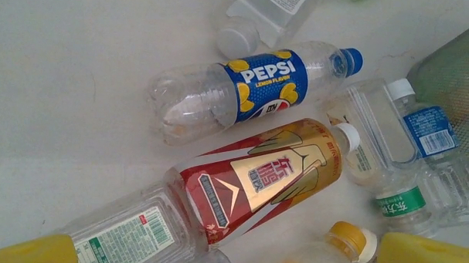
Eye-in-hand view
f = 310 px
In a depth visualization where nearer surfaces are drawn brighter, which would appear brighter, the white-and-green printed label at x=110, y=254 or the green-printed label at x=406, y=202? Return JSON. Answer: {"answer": "the white-and-green printed label"}
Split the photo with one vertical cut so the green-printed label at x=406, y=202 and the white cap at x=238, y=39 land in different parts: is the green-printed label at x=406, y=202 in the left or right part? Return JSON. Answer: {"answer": "right"}
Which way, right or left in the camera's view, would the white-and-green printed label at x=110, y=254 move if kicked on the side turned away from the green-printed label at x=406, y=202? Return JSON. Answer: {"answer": "right"}
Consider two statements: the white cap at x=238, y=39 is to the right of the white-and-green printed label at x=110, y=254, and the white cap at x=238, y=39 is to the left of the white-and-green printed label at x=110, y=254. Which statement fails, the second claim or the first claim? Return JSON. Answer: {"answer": "the second claim"}
